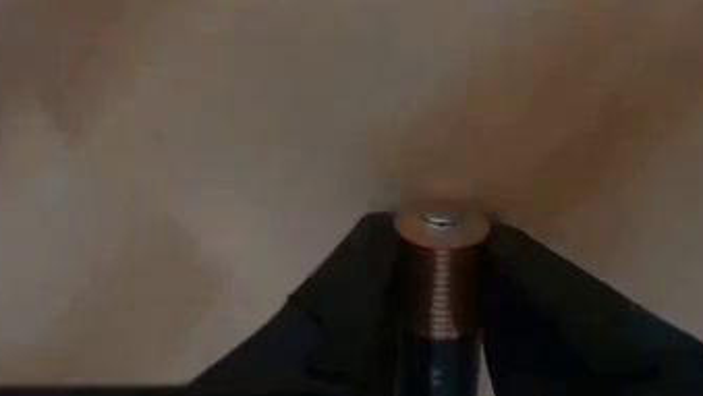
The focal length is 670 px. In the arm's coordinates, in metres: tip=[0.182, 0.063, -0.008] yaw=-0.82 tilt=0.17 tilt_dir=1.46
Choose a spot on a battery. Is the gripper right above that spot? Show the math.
Battery: at (440, 307)
Where the gripper would land: (433, 244)
Gap right in the image ≈ 0.002 m
Gap up in the image ≈ -0.003 m
Image right, in the arm's axes = (cos(yaw), sin(yaw)) = (cos(-0.82), sin(-0.82)) = (0.682, -0.731)
Image up, in the arm's axes = (-sin(yaw), cos(yaw)) = (0.731, 0.682)
Move = gap right × image right + gap up × image up = 0.002 × (0.682, -0.731) + (-0.003) × (0.731, 0.682) = (-0.001, -0.004) m
Target = tip + move = (0.182, 0.063) + (-0.001, -0.004) = (0.181, 0.059) m
Distance to move = √((-0.001)² + (-0.004)²) = 0.004 m
Lined up (within 0.02 m)? 0.004 < 0.02, so yes
